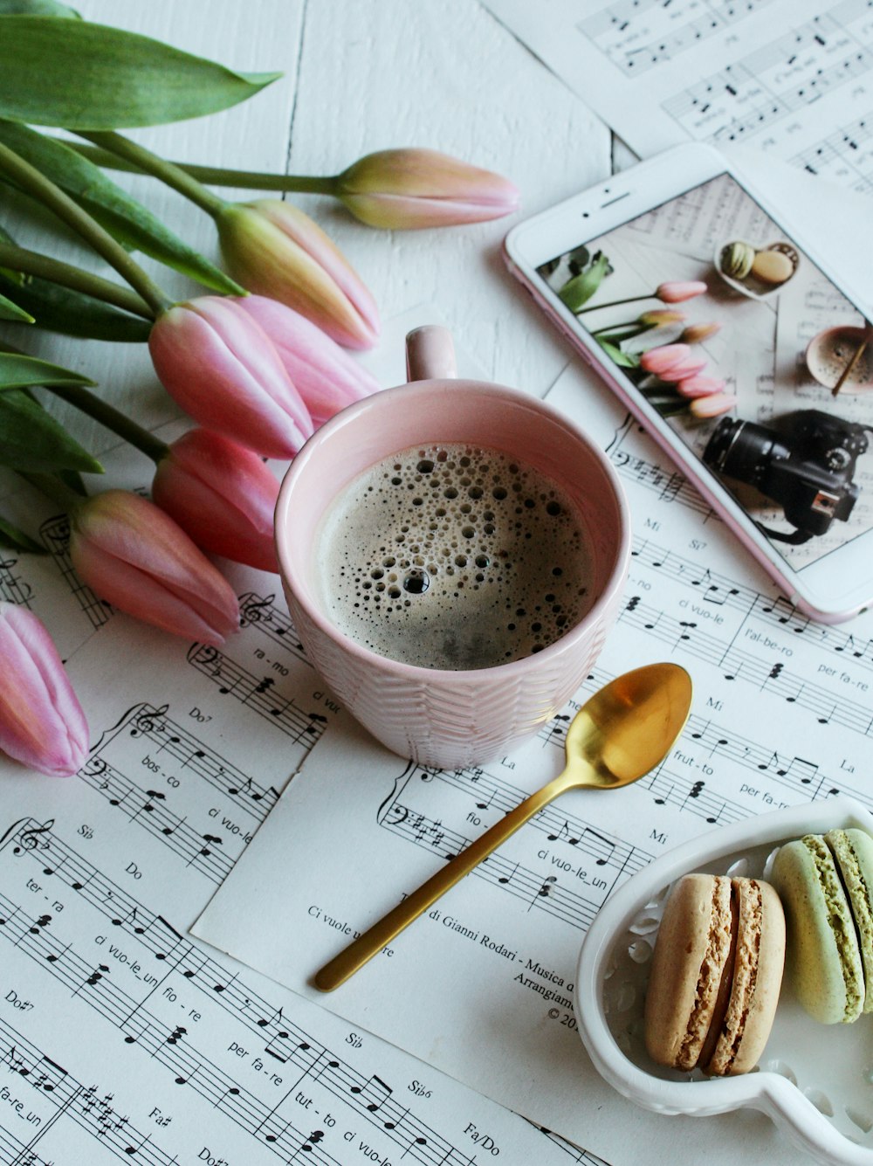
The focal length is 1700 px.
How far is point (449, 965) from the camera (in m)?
0.436
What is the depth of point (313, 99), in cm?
56.6
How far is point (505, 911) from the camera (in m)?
0.443
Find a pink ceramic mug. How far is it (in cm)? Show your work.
Location: (420, 692)
Edge pixels: (437, 327), (462, 765)
Apparent size = sqrt((462 - 437)^2 + (765 - 327)^2) = 439 px
Actual size ≈ 11.0 cm
Depth = focal length * actual size / apparent size = 1700 * 11.0 / 439 = 42.6 cm
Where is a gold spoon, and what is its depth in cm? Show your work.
Location: (592, 762)
Edge pixels: (316, 985), (687, 674)
Apparent size = sqrt((687 - 316)^2 + (985 - 674)^2) = 484 px
Actual size ≈ 13.0 cm
Depth = focal length * actual size / apparent size = 1700 * 13.0 / 484 = 45.7 cm
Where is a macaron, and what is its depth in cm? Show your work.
Location: (715, 975)
Edge pixels: (701, 1068), (731, 879)
Apparent size = sqrt((731 - 701)^2 + (1068 - 879)^2) = 191 px
Actual size ≈ 4.4 cm
Depth = focal length * actual size / apparent size = 1700 * 4.4 / 191 = 39.2 cm
